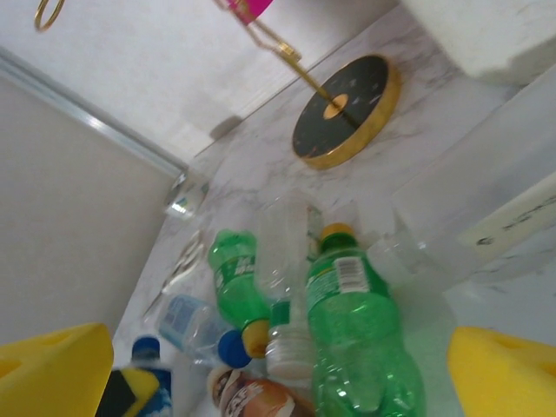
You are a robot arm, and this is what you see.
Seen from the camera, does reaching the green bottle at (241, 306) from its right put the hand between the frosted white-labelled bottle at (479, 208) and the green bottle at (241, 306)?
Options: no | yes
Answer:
yes
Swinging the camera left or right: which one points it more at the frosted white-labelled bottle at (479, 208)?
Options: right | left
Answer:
right
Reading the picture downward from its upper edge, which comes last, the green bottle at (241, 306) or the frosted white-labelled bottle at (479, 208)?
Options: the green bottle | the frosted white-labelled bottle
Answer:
the green bottle
